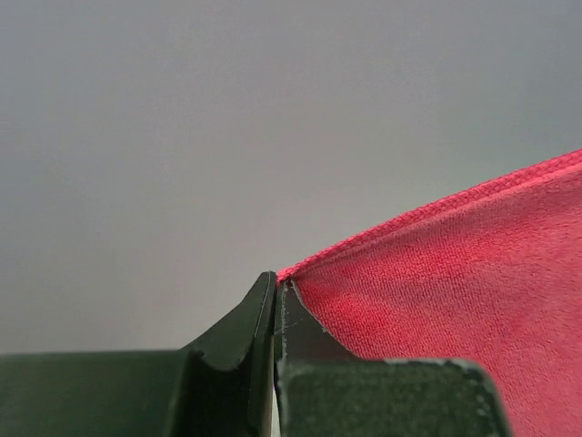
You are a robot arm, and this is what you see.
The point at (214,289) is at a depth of 658 mm.
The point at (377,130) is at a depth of 568 mm.
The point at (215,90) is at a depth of 447 mm.
